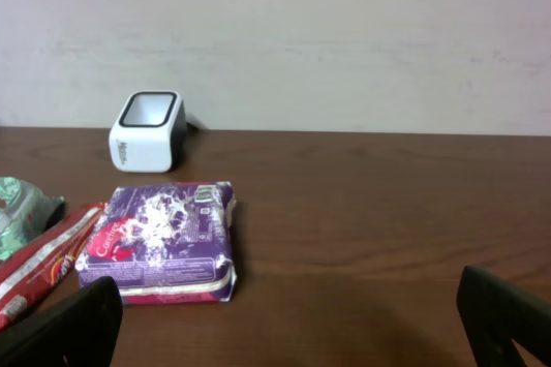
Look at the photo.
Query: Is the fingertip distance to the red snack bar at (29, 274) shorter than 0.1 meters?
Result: No
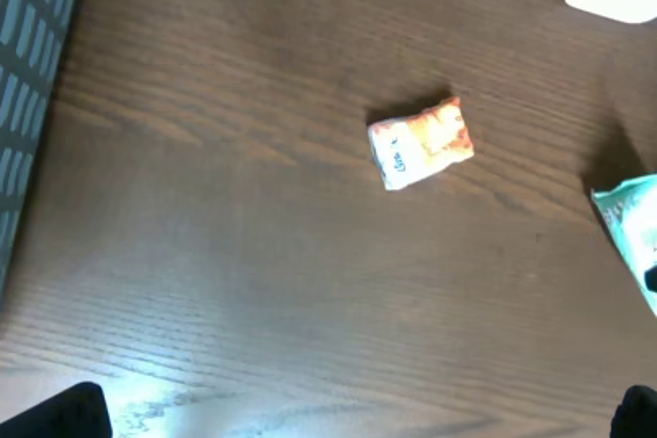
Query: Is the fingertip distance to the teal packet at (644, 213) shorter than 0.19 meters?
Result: No
